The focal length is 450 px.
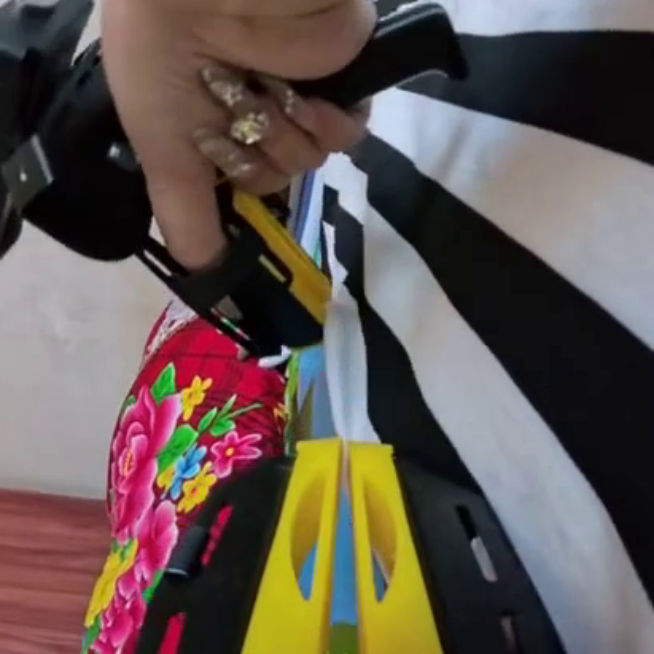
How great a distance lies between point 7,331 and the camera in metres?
1.22

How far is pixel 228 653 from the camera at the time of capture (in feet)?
0.19

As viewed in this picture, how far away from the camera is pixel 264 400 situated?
0.81 m

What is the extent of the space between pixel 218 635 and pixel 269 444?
0.68 m

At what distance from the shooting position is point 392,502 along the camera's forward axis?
0.303 ft

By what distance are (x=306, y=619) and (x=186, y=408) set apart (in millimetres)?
875

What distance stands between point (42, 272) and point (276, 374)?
0.83m

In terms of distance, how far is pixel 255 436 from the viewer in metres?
0.73

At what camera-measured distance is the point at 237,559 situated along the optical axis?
0.08 m

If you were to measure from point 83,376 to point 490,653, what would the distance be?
5.036ft

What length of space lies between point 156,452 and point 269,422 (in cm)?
29.6

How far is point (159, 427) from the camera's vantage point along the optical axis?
3.015ft

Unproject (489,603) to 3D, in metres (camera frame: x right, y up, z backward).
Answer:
(0.029, -0.047, -0.065)

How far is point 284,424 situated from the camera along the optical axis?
30.68 inches

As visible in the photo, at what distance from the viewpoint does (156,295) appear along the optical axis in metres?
1.29

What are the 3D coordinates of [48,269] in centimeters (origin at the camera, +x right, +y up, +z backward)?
(-80.3, 20.2, -118.0)

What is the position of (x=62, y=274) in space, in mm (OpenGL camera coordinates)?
(-765, 185, -1200)
